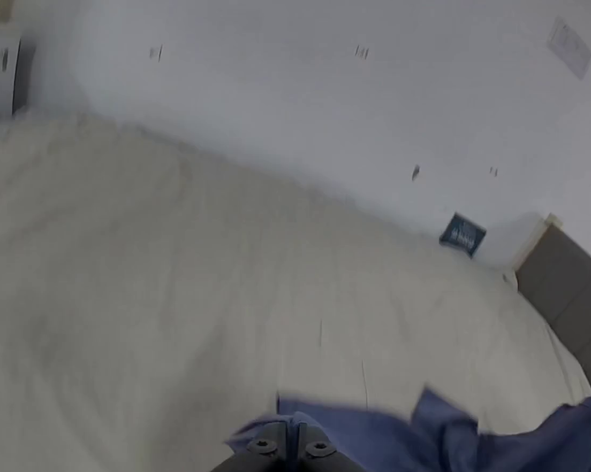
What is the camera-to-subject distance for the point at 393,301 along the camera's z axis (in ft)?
1.780

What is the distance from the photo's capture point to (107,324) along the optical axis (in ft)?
0.937

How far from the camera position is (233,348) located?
327 mm

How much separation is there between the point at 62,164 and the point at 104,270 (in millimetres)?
380

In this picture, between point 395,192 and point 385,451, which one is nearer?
point 385,451

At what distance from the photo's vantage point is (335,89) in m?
0.909

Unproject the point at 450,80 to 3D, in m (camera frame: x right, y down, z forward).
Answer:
(0.497, -0.534, 0.856)

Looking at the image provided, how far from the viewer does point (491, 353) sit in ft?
1.692

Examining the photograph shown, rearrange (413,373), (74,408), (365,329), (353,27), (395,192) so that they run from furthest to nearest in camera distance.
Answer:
(395,192) → (353,27) → (365,329) → (413,373) → (74,408)

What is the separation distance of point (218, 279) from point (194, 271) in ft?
0.119

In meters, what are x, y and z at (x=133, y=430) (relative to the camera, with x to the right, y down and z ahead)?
(-0.147, 0.166, 0.207)

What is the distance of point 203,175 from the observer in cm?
71.6

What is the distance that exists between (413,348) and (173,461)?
388 mm

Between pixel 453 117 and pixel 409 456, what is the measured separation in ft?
3.299

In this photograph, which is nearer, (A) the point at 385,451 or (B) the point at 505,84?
(A) the point at 385,451

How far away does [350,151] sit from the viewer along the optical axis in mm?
995

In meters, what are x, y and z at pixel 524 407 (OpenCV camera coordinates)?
(0.443, 0.304, 0.405)

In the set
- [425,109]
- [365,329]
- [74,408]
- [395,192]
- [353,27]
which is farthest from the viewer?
[395,192]

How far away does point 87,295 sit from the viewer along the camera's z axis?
30.6cm

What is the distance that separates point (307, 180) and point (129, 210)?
668mm

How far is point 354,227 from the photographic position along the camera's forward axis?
31.07 inches

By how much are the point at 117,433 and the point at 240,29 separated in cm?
104.8

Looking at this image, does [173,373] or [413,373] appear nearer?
[173,373]
